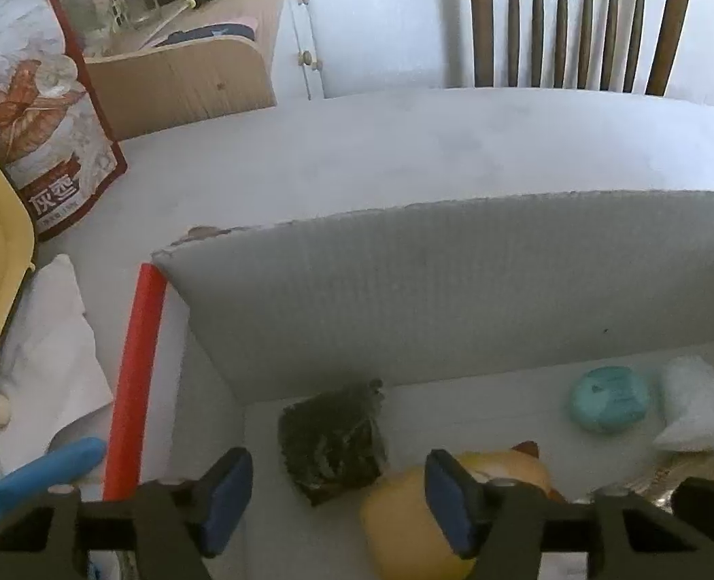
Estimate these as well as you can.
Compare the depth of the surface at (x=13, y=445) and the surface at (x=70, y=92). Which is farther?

The surface at (x=70, y=92)

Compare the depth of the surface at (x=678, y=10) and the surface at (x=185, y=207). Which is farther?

The surface at (x=678, y=10)

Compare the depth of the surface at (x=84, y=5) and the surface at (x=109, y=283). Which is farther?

The surface at (x=84, y=5)

